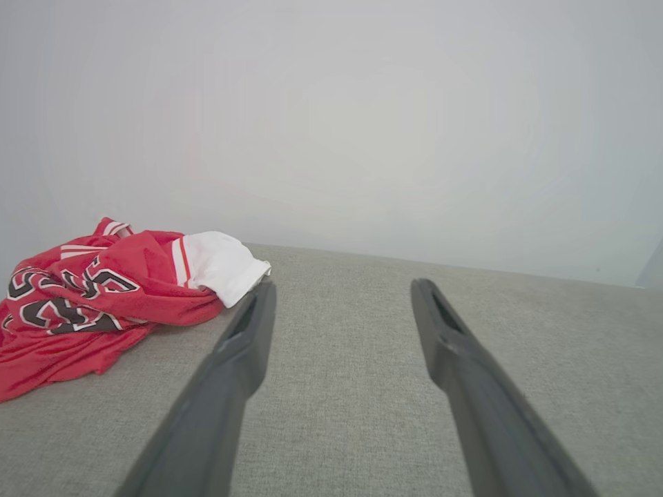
[request] Work out how far the surface at x=428, y=228 is from the camera's viewpoint. (in meters) Roughly is fine. Tell me briefly.
[reply] 0.65 meters.
[request] How far does the surface at x=76, y=72 lie from the point of view of this shot? (in meters) Roughly is fine. Tell me briefly.
[reply] Around 0.52 meters.
[request] In terms of distance from the camera, does the surface at x=455, y=460 exceed the surface at x=472, y=394?
[reply] yes
